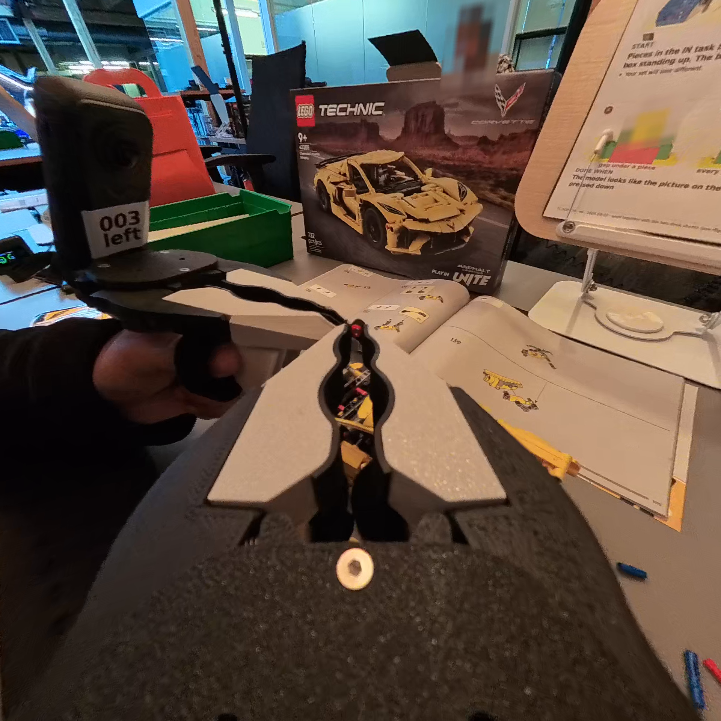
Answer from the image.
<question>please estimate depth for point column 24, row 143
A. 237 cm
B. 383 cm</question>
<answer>A. 237 cm</answer>
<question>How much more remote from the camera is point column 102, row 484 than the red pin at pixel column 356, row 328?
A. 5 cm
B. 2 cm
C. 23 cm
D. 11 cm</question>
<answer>D. 11 cm</answer>
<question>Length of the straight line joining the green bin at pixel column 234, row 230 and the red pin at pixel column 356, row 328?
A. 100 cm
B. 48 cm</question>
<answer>B. 48 cm</answer>
